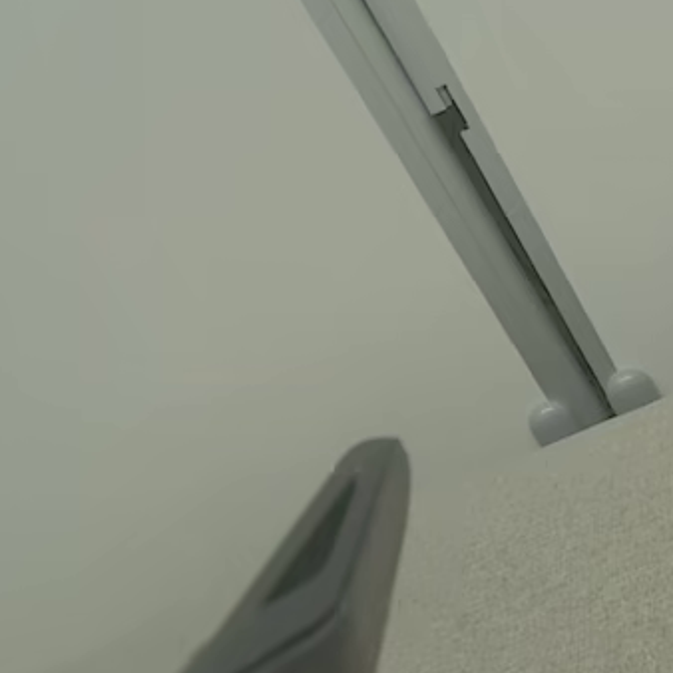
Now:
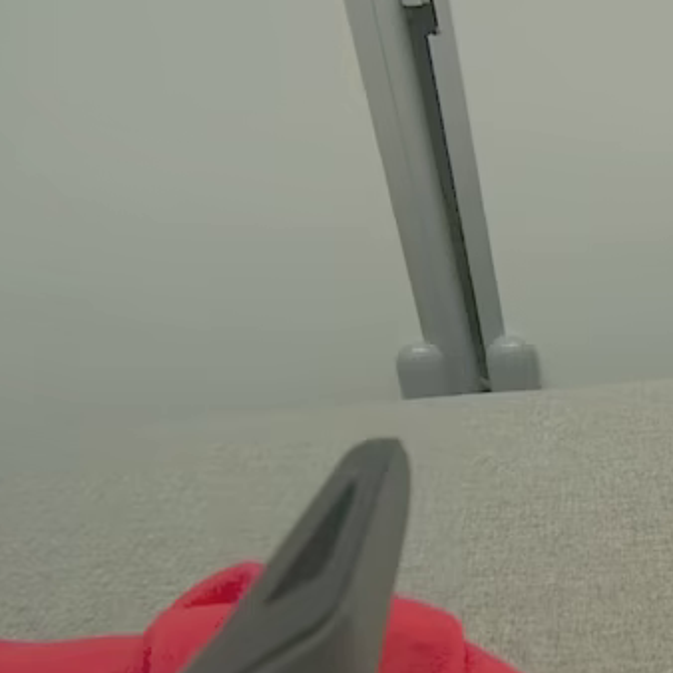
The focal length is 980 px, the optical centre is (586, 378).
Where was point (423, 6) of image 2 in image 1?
[447, 110]
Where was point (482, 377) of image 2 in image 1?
[608, 414]
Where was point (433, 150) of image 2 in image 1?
[498, 227]
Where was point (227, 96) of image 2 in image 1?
[312, 243]
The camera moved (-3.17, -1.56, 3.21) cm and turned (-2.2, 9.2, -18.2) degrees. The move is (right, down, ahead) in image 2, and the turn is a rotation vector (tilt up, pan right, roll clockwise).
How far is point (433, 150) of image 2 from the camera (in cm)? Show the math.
In image 1: (498, 227)
Lens distortion: small
Corrected for the turn = (498, 227) rotated by (2.2, -9.2, 18.2) degrees = (397, 139)
Shift in x = 397 - 433 = -36 px
Pixels from centre = 397 - 586 = -189 px
Depth = (focal length * move right - pixels from centre * move ahead) / shift = (980 * (-3.17) - (-189) * 3.21) / (-36) = (-3106.6 - (-606.69)) / (-36) = -2499.91 / (-36) = 69.4 cm
